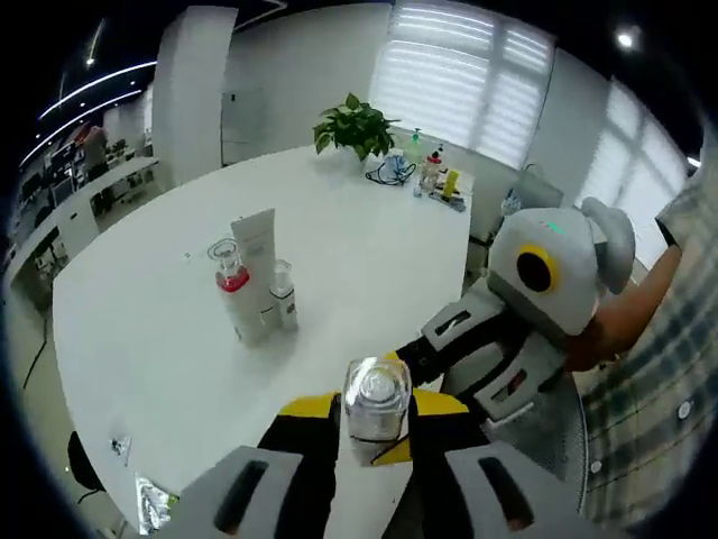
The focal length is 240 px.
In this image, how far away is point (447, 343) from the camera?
13.5cm

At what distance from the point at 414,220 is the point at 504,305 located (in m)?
0.622

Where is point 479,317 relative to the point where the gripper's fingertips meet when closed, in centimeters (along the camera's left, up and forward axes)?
(-7.2, 3.0, 1.5)

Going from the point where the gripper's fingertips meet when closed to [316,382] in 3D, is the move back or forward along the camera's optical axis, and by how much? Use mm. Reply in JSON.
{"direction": "forward", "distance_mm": 176}

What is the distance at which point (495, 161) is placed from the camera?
182.3 cm

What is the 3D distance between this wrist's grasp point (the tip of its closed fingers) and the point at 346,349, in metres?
0.232

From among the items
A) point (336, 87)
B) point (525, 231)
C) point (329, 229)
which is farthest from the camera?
point (336, 87)

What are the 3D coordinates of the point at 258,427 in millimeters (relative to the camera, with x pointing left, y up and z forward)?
(140, -178, 235)

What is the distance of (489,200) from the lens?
6.752ft

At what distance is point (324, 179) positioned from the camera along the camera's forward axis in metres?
0.883

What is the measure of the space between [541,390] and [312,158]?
52.46 inches

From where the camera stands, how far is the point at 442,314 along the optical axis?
0.499 feet

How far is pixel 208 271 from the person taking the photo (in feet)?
1.346

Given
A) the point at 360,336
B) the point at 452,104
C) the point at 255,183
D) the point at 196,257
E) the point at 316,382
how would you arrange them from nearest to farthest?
the point at 316,382 → the point at 360,336 → the point at 196,257 → the point at 255,183 → the point at 452,104

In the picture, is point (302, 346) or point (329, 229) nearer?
point (302, 346)

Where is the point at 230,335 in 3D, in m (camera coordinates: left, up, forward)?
(0.221, -0.079, 0.323)

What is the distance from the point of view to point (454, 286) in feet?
1.654

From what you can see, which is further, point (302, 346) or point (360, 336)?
point (360, 336)

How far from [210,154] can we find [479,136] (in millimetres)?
2940

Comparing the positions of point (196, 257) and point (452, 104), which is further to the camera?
point (452, 104)

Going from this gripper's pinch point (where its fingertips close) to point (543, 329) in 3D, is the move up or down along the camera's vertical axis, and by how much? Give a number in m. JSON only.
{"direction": "up", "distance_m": 0.024}

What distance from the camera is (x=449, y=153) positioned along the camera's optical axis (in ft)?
6.428

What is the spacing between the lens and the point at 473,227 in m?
2.297

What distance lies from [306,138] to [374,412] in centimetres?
295.1

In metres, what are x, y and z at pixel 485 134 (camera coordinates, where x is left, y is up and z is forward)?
(-1.091, 1.432, 1.728)

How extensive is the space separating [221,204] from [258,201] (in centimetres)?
12.9

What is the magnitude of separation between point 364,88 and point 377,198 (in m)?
1.992
